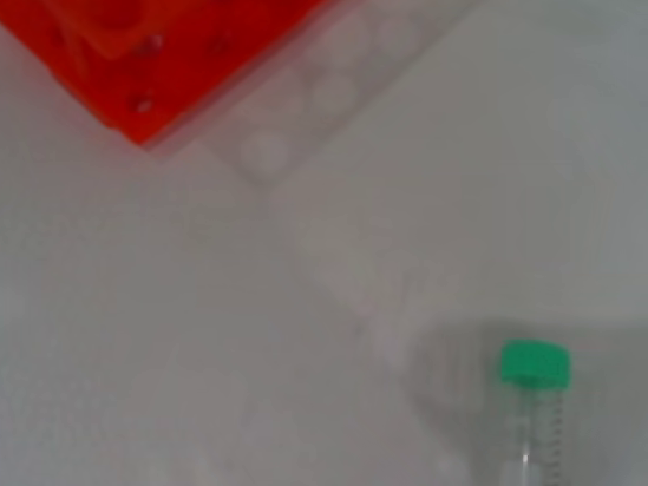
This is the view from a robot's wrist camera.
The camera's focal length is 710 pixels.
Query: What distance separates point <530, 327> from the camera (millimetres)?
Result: 278 mm.
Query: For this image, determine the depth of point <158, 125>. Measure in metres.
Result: 0.280 m.
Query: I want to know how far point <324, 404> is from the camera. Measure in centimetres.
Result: 25.9 cm.
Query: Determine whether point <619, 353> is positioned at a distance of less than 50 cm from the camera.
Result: Yes.
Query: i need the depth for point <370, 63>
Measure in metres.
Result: 0.313 m.
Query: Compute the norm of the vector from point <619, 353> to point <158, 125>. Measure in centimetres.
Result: 20.0 cm.
